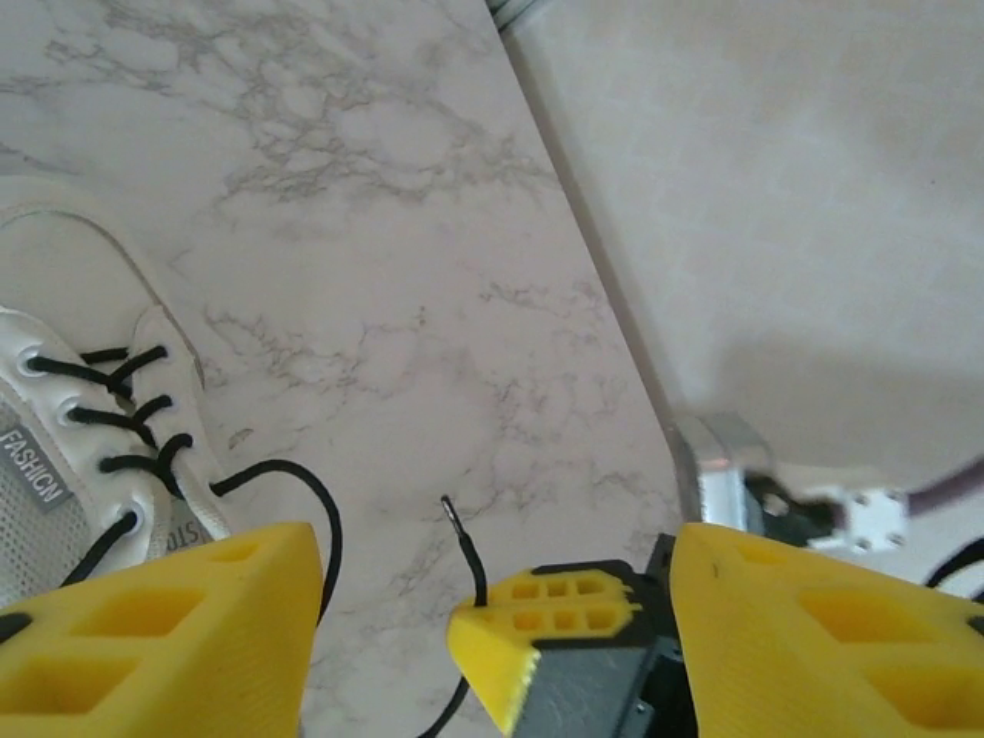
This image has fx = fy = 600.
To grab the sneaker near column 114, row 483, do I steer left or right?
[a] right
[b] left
b
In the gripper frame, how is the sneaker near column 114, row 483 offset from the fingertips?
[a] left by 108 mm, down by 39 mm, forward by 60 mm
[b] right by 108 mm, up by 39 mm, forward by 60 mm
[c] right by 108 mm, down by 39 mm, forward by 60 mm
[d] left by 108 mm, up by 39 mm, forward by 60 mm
a
